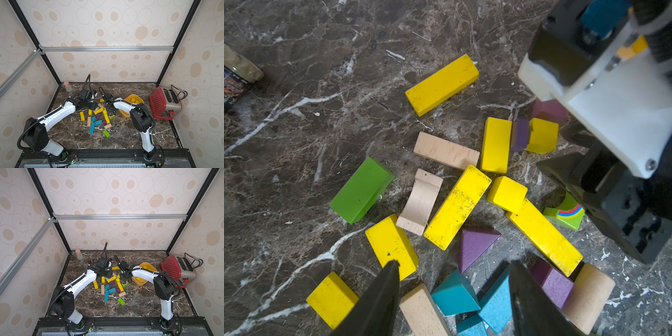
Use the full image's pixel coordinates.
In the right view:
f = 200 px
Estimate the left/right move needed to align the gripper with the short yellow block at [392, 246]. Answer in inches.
2.4 in left

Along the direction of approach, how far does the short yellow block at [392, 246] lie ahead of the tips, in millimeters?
about 78 mm

